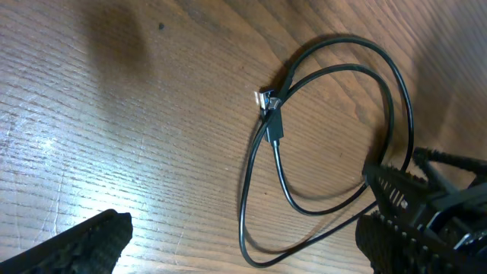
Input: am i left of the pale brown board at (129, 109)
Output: Nope
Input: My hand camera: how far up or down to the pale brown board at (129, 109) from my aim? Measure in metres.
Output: Offset is 0.02 m up.
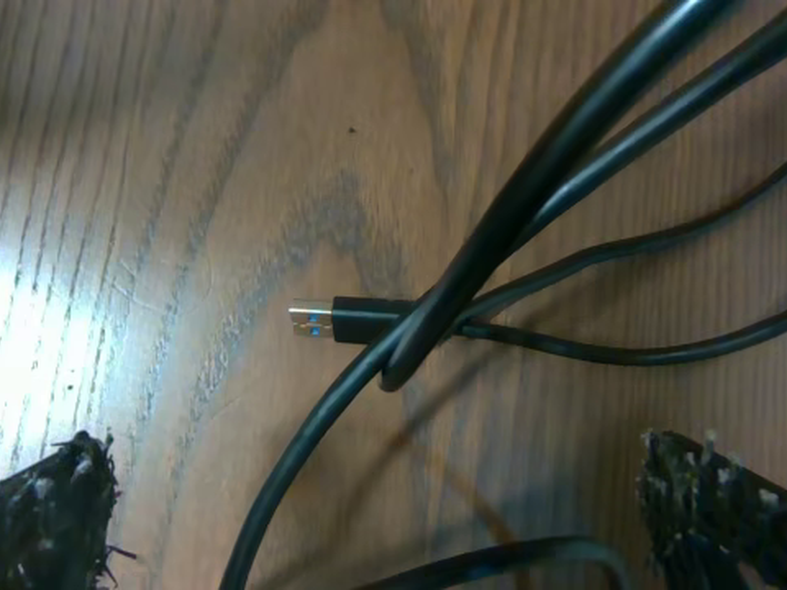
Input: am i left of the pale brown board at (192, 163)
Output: Nope
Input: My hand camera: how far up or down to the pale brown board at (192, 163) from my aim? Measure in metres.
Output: Offset is 0.04 m up.
